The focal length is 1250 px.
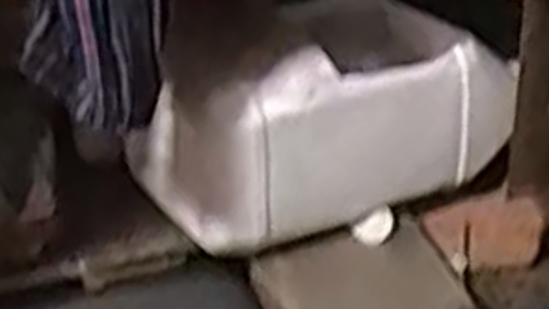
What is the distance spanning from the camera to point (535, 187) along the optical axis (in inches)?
38.36

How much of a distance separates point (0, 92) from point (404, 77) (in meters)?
0.294

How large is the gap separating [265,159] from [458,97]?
15.6 centimetres

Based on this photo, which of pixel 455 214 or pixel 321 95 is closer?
pixel 321 95

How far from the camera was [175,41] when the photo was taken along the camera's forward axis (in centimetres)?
99.2

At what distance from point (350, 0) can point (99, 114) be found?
14.73 inches

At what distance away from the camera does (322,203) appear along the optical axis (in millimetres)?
897

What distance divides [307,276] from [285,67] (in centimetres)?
15.1

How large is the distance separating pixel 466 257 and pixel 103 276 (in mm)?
279

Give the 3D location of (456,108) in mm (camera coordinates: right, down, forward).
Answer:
(133, -33, 922)

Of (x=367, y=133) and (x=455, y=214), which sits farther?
(x=455, y=214)

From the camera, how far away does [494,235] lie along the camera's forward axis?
982mm

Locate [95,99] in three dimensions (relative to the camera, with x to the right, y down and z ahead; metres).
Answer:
(-0.105, -0.032, 0.730)

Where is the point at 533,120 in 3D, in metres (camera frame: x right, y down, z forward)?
(0.193, -0.026, 0.950)

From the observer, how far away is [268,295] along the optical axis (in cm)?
88.3

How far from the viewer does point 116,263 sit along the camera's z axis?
0.917 m

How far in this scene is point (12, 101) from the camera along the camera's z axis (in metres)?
0.911

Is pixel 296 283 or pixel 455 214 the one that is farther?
pixel 455 214

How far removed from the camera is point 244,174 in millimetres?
865

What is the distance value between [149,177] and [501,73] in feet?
0.905

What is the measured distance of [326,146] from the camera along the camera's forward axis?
883 mm
